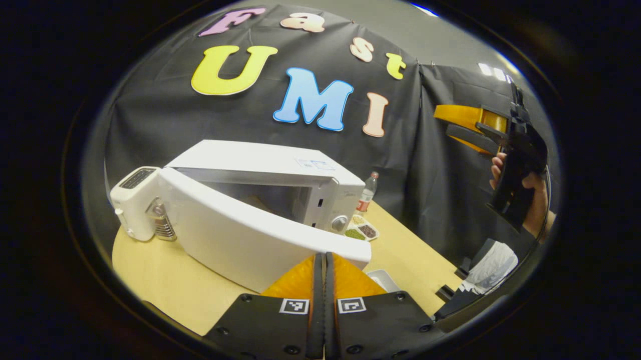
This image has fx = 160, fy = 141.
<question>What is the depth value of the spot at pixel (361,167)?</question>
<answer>929 mm.</answer>
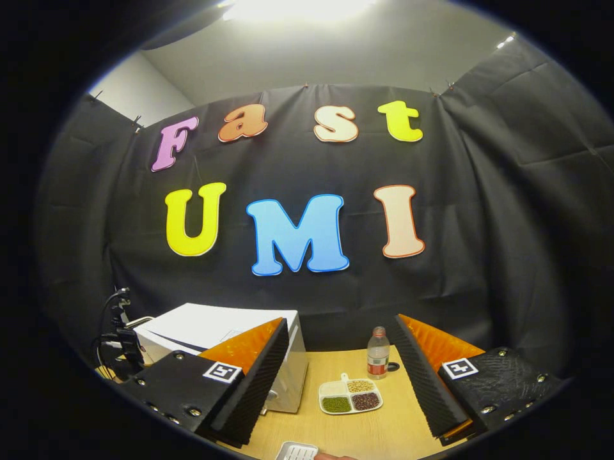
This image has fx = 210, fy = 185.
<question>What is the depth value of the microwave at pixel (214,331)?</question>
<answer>407 mm.</answer>
